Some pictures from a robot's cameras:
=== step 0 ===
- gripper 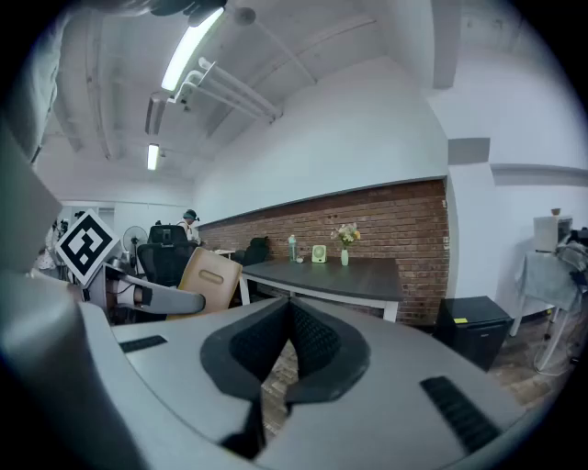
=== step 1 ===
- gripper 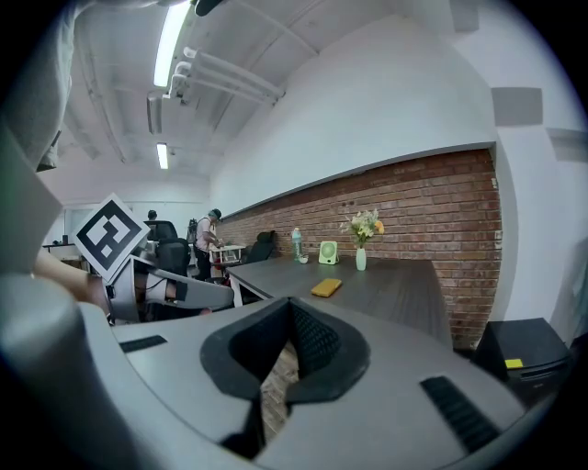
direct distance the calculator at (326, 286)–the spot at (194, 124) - 3.44 m
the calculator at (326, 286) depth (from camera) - 0.54 m
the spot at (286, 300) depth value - 0.10 m
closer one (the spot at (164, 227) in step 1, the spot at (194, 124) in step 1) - the spot at (164, 227) in step 1
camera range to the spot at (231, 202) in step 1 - 2.65 m
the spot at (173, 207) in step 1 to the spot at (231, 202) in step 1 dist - 2.59 m
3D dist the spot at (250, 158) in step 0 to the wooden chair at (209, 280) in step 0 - 2.42 m
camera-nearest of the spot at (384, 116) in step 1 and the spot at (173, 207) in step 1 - the spot at (384, 116) in step 1
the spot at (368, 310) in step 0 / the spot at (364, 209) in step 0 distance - 1.05 m
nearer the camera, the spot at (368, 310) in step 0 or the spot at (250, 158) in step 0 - the spot at (368, 310) in step 0
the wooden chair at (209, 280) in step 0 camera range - 0.18 m
